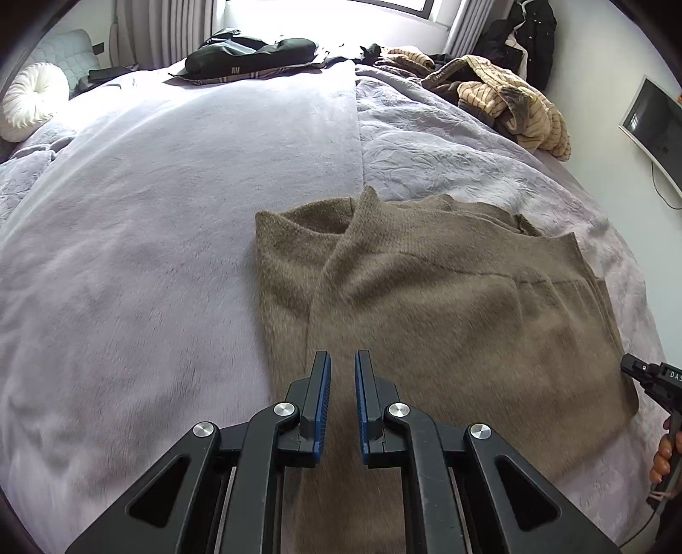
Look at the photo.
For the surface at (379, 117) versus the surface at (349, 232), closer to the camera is the surface at (349, 232).
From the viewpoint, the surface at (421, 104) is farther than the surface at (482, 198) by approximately 124 millimetres.
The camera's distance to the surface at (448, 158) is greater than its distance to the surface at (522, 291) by 100 millimetres.
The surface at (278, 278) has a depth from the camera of 172 millimetres.
